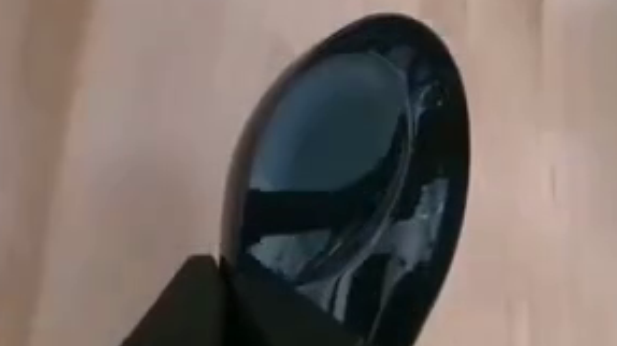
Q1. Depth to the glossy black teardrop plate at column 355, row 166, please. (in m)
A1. 0.121 meters

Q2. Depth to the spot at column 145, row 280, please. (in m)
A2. 0.151 meters

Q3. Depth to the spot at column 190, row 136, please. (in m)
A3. 0.162 meters

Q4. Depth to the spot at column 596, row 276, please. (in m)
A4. 0.233 meters

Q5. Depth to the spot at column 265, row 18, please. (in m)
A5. 0.179 meters

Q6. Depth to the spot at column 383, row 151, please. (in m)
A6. 0.125 meters

